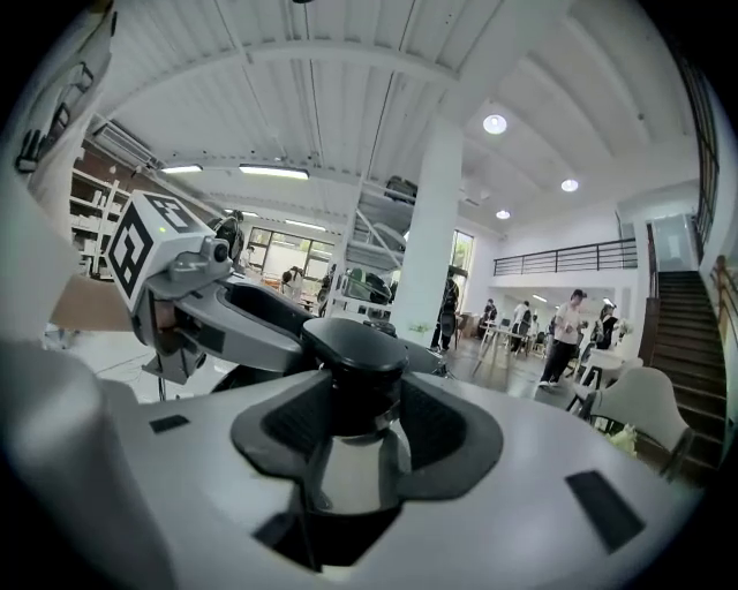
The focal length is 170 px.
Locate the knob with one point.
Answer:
[351,352]

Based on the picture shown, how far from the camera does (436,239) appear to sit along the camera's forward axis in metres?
1.048

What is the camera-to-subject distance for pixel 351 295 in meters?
1.312

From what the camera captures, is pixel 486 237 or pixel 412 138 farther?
pixel 486 237

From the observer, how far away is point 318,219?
4.549 meters

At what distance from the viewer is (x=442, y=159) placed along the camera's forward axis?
1.047 m

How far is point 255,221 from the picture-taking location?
4941 mm

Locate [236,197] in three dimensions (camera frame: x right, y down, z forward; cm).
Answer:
(-386.7, -269.1, 407.3)

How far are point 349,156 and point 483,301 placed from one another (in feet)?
20.854

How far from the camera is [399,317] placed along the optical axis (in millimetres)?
1040

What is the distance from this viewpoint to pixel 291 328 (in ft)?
0.550

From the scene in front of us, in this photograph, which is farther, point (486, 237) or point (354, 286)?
point (486, 237)

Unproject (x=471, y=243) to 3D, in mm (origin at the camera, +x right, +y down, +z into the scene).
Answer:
(3907, -1714, 5954)

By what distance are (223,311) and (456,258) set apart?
686.1 cm

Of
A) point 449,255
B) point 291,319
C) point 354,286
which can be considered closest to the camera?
point 291,319

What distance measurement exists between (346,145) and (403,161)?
0.796 metres

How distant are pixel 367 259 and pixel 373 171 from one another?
5.247 ft

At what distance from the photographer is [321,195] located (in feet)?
11.549
